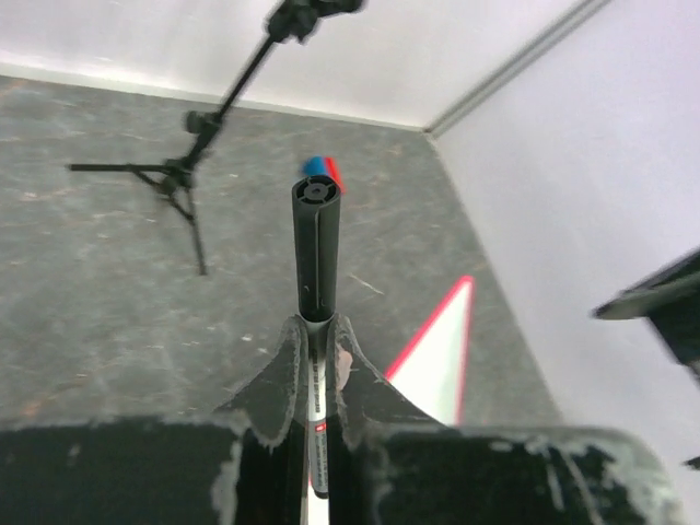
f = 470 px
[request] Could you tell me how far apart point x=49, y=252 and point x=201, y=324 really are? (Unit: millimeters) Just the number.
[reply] 171
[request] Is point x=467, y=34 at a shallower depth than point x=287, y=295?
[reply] No.
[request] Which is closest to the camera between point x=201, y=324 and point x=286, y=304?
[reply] point x=201, y=324
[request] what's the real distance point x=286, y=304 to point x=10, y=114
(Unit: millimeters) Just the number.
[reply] 377
